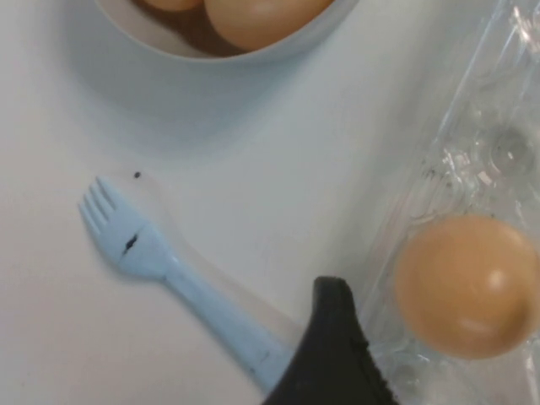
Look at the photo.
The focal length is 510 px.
viewer distance to pixel column 224, row 264: 228mm
viewer distance to pixel column 29, row 223: 265mm
viewer distance to pixel column 341, row 132: 210mm
viewer distance to pixel column 415, row 229: 200mm
viewer distance to pixel column 206, row 238: 231mm
viewer distance to pixel column 26, row 248: 266mm
depth reading for pixel column 312, row 370: 73mm
